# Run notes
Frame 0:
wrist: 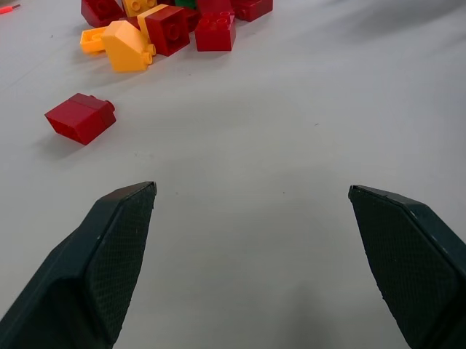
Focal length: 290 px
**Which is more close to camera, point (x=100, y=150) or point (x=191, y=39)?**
point (x=100, y=150)

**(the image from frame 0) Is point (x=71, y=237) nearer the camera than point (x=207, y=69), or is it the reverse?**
point (x=71, y=237)

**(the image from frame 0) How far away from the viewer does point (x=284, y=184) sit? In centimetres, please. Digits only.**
15.0

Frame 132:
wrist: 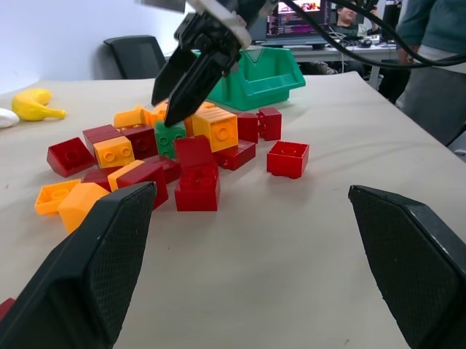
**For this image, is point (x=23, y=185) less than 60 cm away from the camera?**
yes

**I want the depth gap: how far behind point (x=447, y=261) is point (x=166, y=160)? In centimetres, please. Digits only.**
22.4

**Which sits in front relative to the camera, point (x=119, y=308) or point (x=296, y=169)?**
point (x=119, y=308)

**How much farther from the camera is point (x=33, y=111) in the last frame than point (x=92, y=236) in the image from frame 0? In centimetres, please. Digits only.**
42.3

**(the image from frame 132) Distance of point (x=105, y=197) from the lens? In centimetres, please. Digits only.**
7.8

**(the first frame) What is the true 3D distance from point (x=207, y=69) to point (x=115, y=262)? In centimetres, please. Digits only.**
22.3

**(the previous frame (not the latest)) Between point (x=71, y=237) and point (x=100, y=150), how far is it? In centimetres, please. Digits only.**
14.7

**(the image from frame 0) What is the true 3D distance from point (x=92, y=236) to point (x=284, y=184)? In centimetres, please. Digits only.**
10.5

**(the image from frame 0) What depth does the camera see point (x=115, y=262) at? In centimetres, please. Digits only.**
6.8

